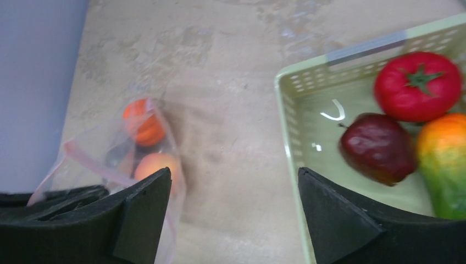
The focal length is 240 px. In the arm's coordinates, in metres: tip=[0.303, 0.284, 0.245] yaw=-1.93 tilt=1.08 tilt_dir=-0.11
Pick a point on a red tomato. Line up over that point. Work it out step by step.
Red tomato: at (420, 79)
Going straight down, the gripper lands at: (299, 183)
Gap right in the image ≈ 0.144 m
Gap up in the image ≈ 0.104 m
Image right, in the arm's axes = (cos(yaw), sin(yaw)) = (cos(-1.93), sin(-1.93)) = (-0.352, -0.936)
Image up, in the arm's axes = (-sin(yaw), cos(yaw)) = (0.936, -0.352)
Move = gap right · image right + gap up · image up = 0.144 · (-0.352, -0.936) + 0.104 · (0.936, -0.352) = (0.047, -0.171) m
Target = tip + move = (0.303, 0.284) + (0.047, -0.171) = (0.350, 0.113) m
Length of the move = √(0.047² + (-0.171)²) = 0.177 m
Lined up to begin with (within 0.02 m)? 0.177 ≥ 0.02, so no
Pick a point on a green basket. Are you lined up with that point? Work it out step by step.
Green basket: at (326, 83)
Going straight down, the gripper lands at: (299, 183)
Gap right in the image ≈ 0.050 m
Gap up in the image ≈ 0.135 m
Image right, in the arm's axes = (cos(yaw), sin(yaw)) = (cos(-1.93), sin(-1.93)) = (-0.352, -0.936)
Image up, in the arm's axes = (-sin(yaw), cos(yaw)) = (0.936, -0.352)
Move = gap right · image right + gap up · image up = 0.050 · (-0.352, -0.936) + 0.135 · (0.936, -0.352) = (0.109, -0.094) m
Target = tip + move = (0.303, 0.284) + (0.109, -0.094) = (0.412, 0.190) m
Length of the move = √(0.109² + (-0.094)²) = 0.144 m
Lined up (within 0.02 m)? 0.144 ≥ 0.02, so no
